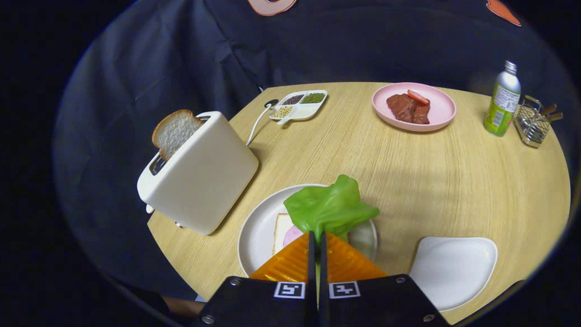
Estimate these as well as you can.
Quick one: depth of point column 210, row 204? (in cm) approx. 29.7 centimetres
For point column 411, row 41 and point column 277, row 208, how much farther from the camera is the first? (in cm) approx. 5.7 centimetres
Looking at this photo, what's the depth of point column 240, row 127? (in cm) approx. 58.8 centimetres
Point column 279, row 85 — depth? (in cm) approx. 95.2 centimetres
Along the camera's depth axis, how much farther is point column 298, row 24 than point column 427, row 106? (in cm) approx. 22.1 centimetres
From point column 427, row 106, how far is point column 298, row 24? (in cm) approx. 61.4 centimetres
